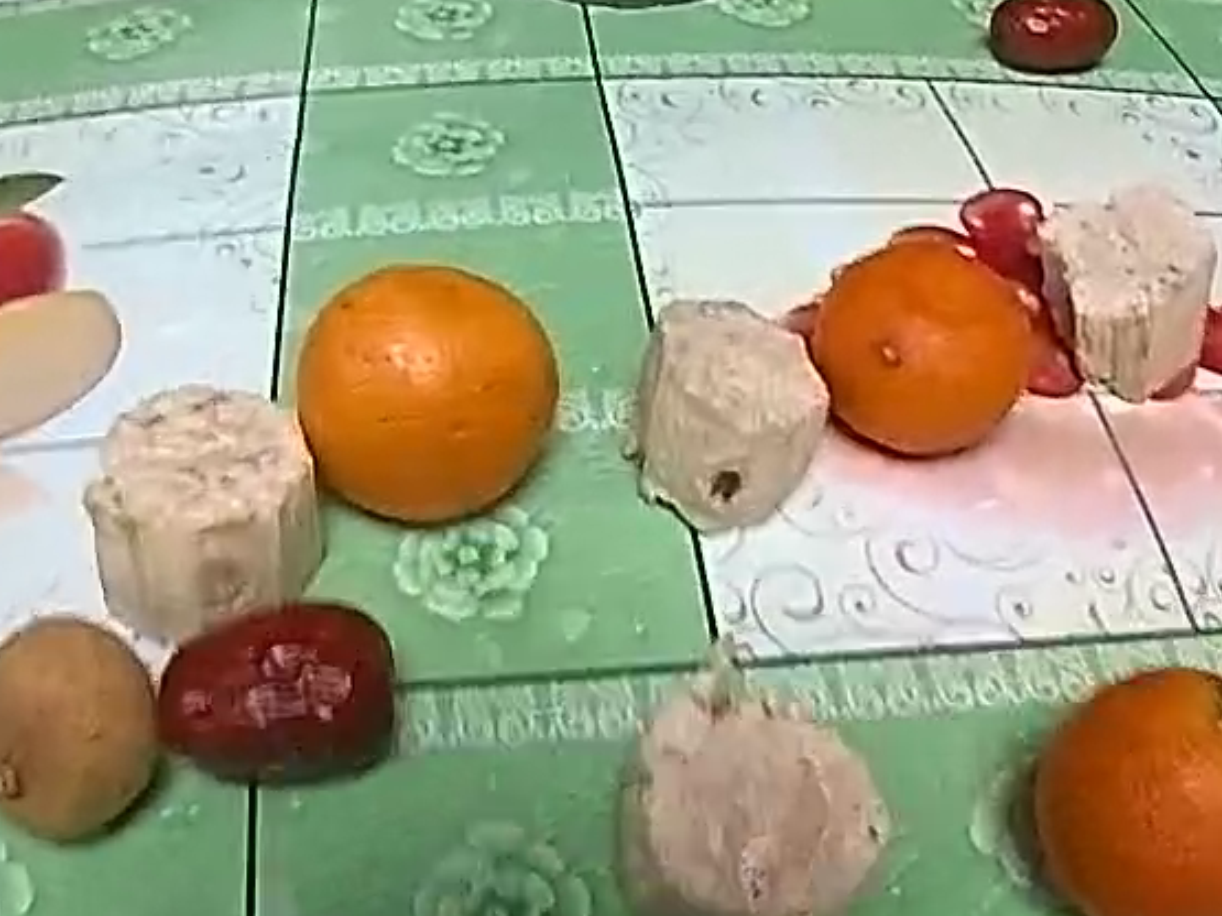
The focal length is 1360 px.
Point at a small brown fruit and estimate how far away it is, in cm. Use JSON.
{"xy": [67, 710], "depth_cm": 14.1}
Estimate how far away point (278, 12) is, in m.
0.269
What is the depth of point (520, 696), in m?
0.167
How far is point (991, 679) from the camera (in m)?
0.172
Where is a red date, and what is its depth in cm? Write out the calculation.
Location: (287, 690)
Opposite edges: (157, 692), (393, 692)
Size in the image = 393 - 157 = 236 px
True size ~ 2.7 cm
Distance = focal length * true size / size in the image = 1360 * 2.7 / 236 = 15.6 cm
